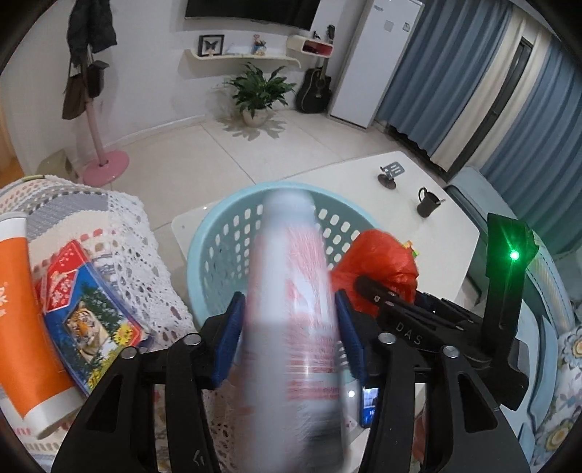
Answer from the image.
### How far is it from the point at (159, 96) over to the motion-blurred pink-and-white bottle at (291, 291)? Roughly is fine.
Around 175 cm.

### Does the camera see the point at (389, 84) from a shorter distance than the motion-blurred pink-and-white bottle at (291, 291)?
No.

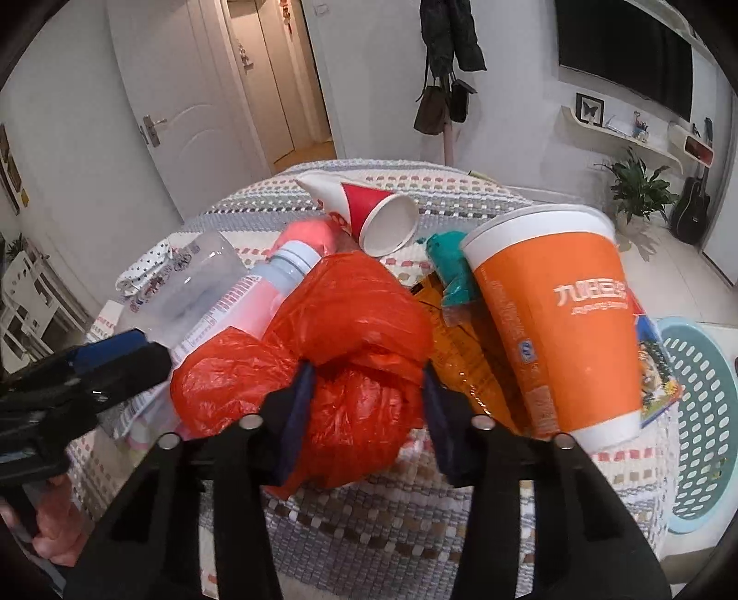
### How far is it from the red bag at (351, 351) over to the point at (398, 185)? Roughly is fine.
Around 23 cm.

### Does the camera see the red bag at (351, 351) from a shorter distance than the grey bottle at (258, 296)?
Yes.

